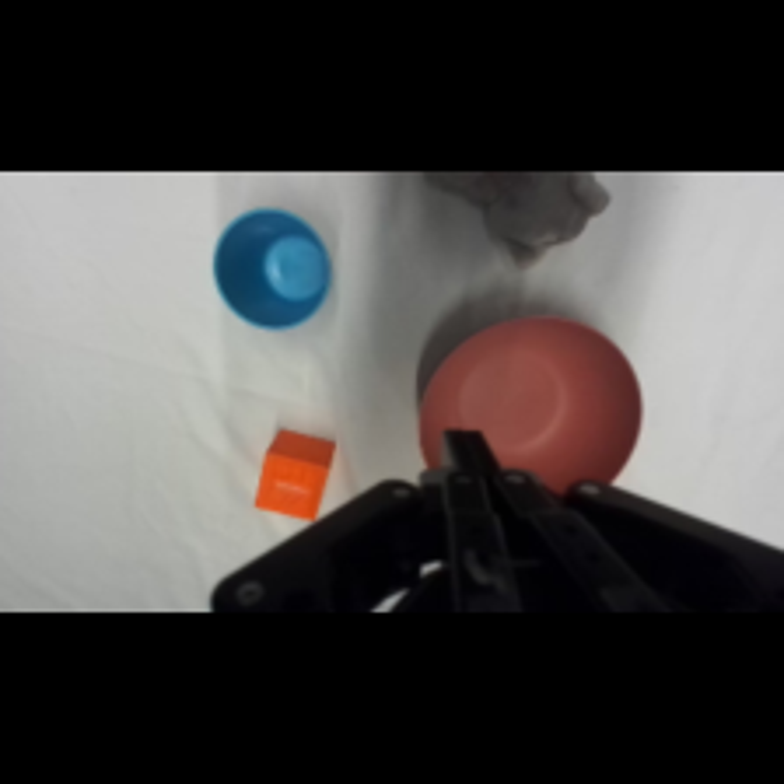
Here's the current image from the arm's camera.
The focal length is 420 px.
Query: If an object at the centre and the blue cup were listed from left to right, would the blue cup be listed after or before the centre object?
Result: before
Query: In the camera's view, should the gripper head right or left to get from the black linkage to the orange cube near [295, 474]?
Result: left
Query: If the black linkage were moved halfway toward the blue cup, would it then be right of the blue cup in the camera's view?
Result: yes
